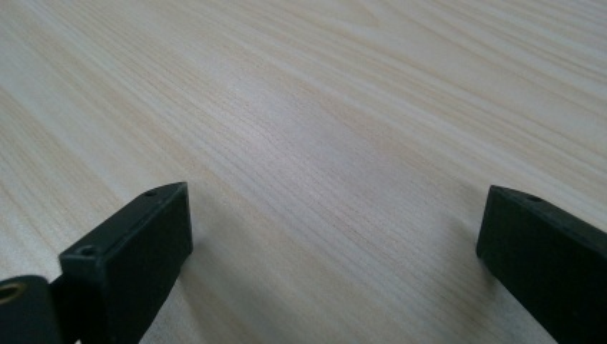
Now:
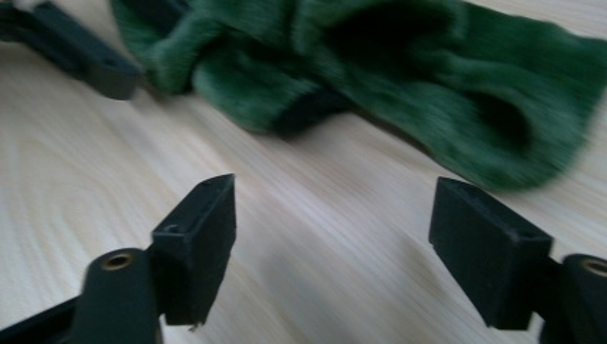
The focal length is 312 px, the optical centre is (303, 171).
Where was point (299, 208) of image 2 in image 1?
[197, 146]
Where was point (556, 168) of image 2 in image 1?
moved
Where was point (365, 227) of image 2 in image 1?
[266, 161]
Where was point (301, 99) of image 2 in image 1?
moved
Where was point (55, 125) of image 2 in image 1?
out of view
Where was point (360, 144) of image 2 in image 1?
[266, 79]
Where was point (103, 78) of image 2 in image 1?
moved
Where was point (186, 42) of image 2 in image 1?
moved
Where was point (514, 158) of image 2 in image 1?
moved
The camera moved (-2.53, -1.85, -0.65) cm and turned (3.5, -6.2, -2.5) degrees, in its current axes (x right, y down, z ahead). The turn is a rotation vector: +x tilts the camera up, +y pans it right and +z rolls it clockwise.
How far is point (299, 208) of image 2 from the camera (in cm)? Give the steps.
Same point in image 1: (197, 146)
Lens distortion: small
Without the rotation = (197, 146) rotated by (-3.5, 6.2, 2.5) degrees = (234, 162)
Parallax in x = 234 − 299 = -65 px
Pixels from centre = 234 − 303 = -69 px
Depth = (focal length × move right − pixels from centre × move ahead) ÷ parallax = (312 × (-2.53) − (-69) × (-0.65)) ÷ (-65) = (-789.36 − 44.85) ÷ (-65) = -834.21 ÷ (-65) = 12.8 cm
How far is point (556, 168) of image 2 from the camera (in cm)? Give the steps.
Same point in image 1: it moved, so can't triangulate
Depth ≈ 10.8 cm
